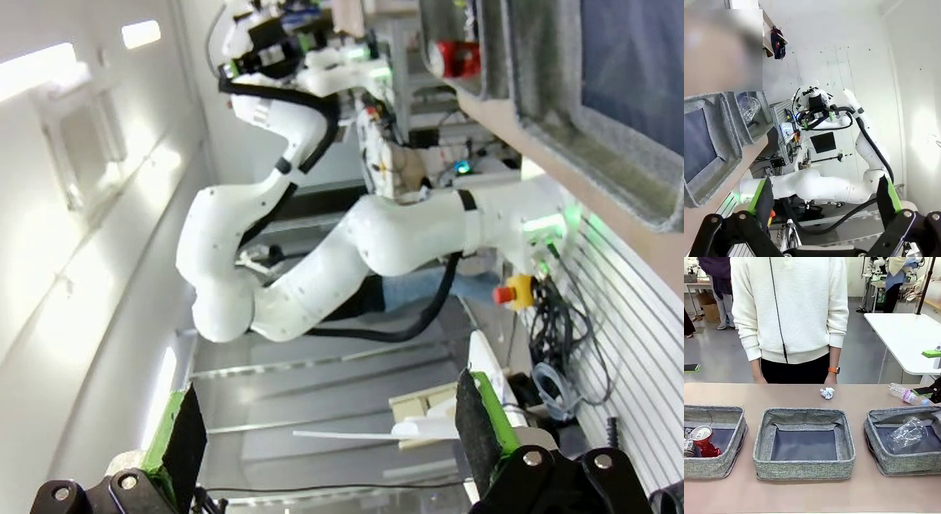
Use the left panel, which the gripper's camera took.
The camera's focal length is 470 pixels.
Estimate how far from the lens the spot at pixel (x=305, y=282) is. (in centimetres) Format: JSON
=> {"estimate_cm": 81.7}
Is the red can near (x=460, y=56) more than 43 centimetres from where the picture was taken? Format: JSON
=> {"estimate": true}
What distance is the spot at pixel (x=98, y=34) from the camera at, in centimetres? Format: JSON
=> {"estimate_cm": 294.7}
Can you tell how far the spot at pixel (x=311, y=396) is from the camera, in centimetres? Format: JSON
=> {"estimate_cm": 360.3}
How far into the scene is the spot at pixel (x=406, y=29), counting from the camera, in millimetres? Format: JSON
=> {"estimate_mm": 2083}
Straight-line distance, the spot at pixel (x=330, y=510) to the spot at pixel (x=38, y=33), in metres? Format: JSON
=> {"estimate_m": 3.599}
